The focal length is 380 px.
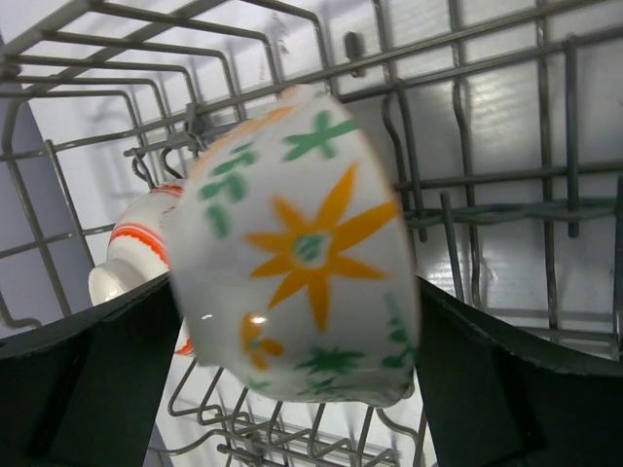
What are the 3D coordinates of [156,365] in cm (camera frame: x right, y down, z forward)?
(-4.9, 4.1, 12.0)

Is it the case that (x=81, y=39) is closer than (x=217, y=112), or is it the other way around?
(x=81, y=39)

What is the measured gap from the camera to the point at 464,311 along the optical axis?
0.102m

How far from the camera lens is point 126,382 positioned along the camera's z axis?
10.1 centimetres

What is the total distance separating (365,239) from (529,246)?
4.02 inches

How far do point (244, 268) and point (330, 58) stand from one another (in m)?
0.122

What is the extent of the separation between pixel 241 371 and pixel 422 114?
0.128m

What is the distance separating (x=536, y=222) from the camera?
0.519 ft

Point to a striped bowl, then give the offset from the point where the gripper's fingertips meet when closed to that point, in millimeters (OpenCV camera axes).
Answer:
(137, 244), offset (-84, -13, 49)

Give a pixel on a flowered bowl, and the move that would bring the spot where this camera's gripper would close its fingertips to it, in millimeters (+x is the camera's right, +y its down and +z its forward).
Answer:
(311, 244), offset (6, -15, -49)

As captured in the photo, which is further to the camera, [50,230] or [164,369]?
[50,230]

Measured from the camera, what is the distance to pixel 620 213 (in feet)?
0.456

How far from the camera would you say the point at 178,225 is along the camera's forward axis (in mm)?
116

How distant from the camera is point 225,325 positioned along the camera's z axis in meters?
0.110

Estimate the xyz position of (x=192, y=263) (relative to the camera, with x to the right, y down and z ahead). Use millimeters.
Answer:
(-34, 8, 111)

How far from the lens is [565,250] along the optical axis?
0.511ft

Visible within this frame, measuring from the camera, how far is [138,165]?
26.8 centimetres

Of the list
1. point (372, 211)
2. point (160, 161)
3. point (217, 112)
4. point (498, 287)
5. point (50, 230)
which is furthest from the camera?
point (50, 230)

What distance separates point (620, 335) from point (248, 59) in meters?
0.213
